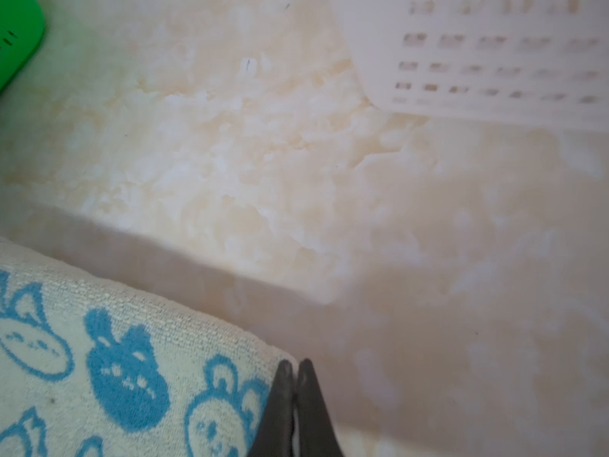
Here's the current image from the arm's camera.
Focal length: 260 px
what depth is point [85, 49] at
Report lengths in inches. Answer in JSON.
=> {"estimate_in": 8.2}
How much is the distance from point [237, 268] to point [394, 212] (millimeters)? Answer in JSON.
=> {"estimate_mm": 90}
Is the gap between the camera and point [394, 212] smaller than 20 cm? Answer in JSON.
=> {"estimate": true}
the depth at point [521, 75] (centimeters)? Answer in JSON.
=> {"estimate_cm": 8.9}
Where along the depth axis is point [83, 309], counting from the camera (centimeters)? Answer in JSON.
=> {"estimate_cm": 12.3}
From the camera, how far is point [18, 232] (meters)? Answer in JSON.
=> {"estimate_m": 0.180}
